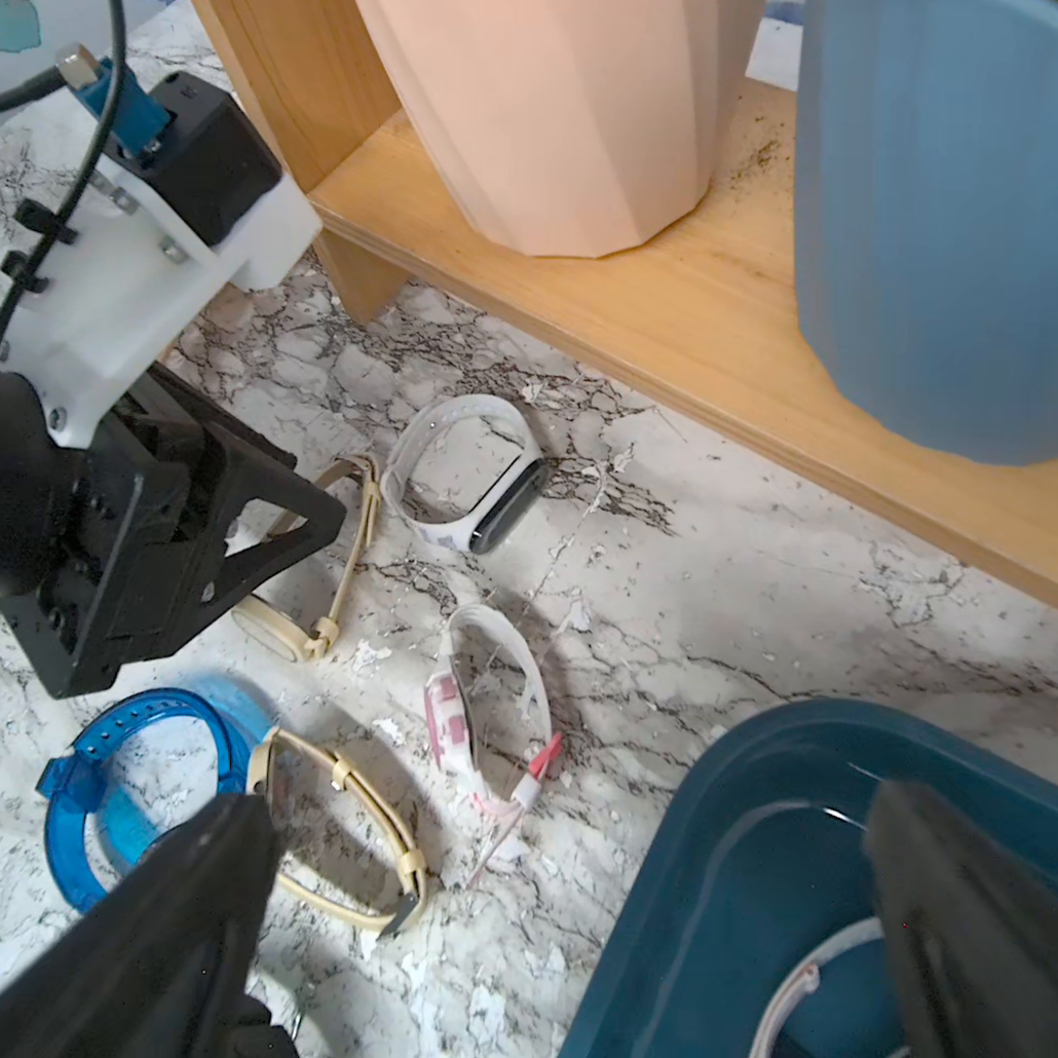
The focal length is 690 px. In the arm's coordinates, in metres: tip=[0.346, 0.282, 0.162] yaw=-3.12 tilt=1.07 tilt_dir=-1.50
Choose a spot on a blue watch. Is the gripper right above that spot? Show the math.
Blue watch: pixel (75, 781)
Where the gripper would land: (597, 897)
Gap right in the picture ≈ -0.181 m
Gap up in the picture ≈ 0.031 m
Picture right, in the arm's axes = (cos(yaw), sin(yaw)) = (cos(-3.12), sin(-3.12)) = (-1.000, -0.022)
Picture up, in the arm's axes = (-sin(yaw), cos(yaw)) = (0.022, -1.000)
Move = gap right * picture right + gap up * picture up = -0.181 * (-1.000, -0.022) + 0.031 * (0.022, -1.000) = (0.182, -0.027) m
Goal = tip + move = (0.346, 0.282) + (0.182, -0.027) = (0.528, 0.255) m
Length of the move = sqrt(0.182^2 + (-0.027)^2) = 0.184 m
Lined up (within 0.02 m)? 0.184 >= 0.02, so no
